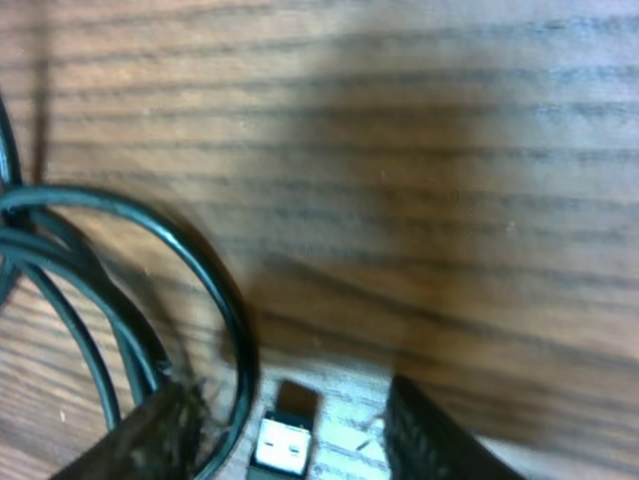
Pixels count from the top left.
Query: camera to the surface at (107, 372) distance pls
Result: 4 inches.
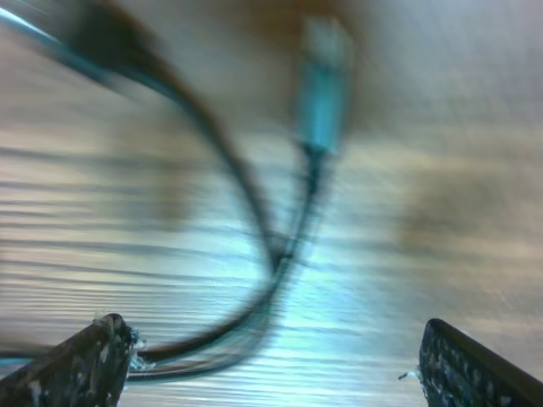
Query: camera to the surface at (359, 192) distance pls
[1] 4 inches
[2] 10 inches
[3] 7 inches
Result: [1] 4 inches
